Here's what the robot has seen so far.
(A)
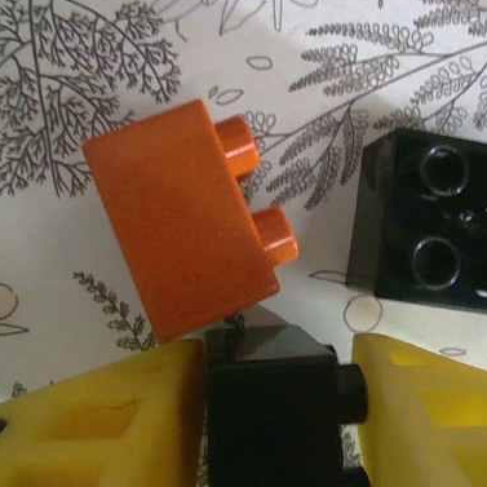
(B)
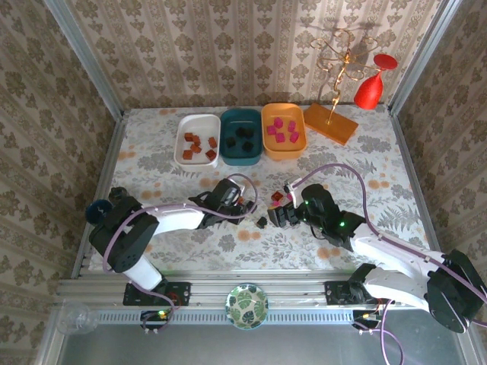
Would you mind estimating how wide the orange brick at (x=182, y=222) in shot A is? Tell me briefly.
Somewhere near 0.7 inches.
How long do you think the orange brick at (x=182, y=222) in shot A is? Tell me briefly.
1.2 inches, roughly.
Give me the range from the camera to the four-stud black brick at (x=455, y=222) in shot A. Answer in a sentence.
The depth is 3.5 inches.
